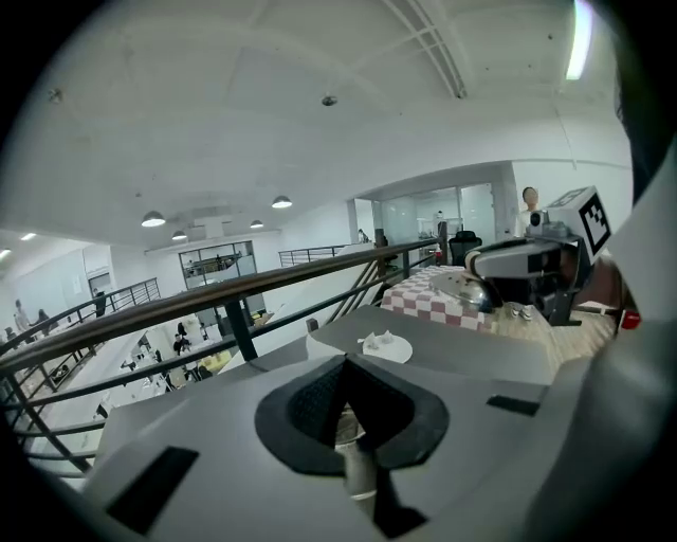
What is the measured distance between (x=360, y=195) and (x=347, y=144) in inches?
49.42

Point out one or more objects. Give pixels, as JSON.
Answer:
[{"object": "black railing", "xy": [159, 309]}]

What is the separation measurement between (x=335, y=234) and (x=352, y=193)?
1349mm

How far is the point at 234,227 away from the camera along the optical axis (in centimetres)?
537.6

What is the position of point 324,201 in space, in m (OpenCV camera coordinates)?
(-0.480, -2.033, 4.270)

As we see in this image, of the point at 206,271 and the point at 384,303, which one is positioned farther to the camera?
the point at 206,271

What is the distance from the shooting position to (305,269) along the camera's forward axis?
718 mm

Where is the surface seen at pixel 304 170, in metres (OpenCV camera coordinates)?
(-1.058, -2.930, 4.041)

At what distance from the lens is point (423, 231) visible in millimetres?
4461

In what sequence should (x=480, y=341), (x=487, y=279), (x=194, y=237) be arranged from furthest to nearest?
(x=194, y=237)
(x=480, y=341)
(x=487, y=279)

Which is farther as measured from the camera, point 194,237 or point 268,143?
point 194,237

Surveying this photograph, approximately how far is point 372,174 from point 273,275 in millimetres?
3375

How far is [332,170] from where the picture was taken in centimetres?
366.4

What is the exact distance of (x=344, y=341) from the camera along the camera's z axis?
22.39 inches

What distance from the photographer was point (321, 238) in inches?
197.26

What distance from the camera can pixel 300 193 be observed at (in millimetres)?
4678

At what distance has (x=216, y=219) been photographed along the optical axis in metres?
4.667

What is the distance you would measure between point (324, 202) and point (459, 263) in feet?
11.941
